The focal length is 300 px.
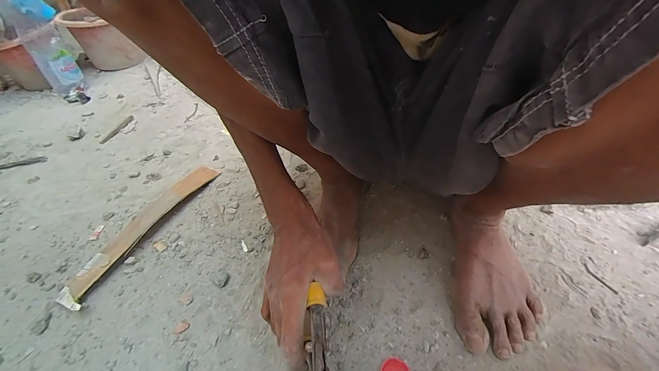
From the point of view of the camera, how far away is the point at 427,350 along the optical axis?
34.0 centimetres

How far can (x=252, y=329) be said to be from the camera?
0.37 meters

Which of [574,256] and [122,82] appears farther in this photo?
[122,82]

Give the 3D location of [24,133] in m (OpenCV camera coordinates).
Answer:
(-0.834, -0.141, 0.817)

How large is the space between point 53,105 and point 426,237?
3.738 ft

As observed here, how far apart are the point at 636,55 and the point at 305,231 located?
26.8 cm

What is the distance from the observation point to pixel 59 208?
57.1 cm

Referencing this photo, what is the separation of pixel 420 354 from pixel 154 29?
38.5 cm

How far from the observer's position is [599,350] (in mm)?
327

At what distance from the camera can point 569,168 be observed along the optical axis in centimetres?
18.1

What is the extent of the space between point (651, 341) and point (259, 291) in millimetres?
458

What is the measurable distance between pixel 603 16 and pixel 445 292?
348 millimetres

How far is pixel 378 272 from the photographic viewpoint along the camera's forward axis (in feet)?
1.36

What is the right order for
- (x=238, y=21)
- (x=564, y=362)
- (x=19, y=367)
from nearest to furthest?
(x=238, y=21) < (x=564, y=362) < (x=19, y=367)

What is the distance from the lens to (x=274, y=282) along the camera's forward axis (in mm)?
296

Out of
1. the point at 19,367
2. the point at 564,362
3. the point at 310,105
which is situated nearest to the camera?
the point at 310,105

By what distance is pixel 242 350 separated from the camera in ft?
1.17

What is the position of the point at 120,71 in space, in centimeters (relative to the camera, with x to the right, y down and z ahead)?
(-71.8, -39.1, 102.6)

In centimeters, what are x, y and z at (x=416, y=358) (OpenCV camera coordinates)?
(9.8, 19.5, 33.8)

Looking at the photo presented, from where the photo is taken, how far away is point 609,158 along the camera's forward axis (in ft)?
0.50

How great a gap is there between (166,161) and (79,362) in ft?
1.28

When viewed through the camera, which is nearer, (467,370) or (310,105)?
(310,105)
